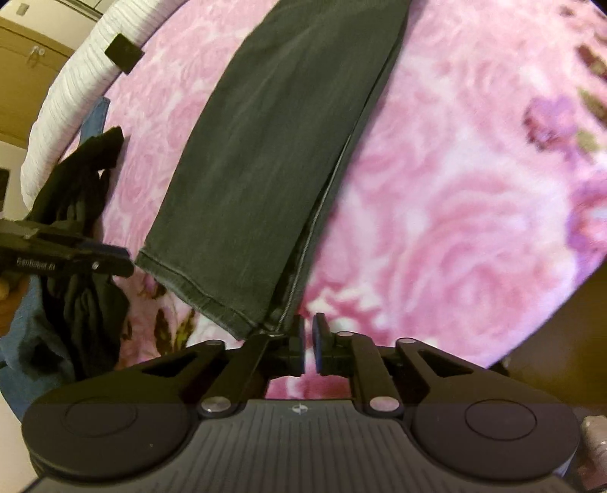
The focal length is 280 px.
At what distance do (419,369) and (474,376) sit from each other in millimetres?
17

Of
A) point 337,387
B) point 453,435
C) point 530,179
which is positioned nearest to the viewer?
point 453,435

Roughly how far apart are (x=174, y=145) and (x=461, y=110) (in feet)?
0.986

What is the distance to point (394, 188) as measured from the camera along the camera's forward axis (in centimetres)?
17.5

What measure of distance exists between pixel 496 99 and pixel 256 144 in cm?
18.9

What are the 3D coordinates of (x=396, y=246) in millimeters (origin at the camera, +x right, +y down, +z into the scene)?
(61, -8, 171)

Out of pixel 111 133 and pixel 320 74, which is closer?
pixel 320 74

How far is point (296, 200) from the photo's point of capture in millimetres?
199

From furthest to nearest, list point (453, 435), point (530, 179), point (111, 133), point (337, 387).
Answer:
point (111, 133) > point (337, 387) > point (530, 179) > point (453, 435)

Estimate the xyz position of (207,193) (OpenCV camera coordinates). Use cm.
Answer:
(-7.8, -5.6, 23.6)

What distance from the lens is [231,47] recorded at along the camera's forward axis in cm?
28.4

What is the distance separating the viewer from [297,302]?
195mm

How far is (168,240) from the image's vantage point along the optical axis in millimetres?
262

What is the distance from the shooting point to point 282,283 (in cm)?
19.5

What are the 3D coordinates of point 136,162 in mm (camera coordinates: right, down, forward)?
(-232, -139, 346)

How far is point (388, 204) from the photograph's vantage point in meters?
0.176

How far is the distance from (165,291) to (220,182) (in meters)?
0.122

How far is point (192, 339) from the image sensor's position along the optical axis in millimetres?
236

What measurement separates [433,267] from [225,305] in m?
0.144

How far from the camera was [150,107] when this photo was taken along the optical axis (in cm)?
36.3

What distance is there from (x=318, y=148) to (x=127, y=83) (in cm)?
57.0

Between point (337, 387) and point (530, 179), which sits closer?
point (530, 179)
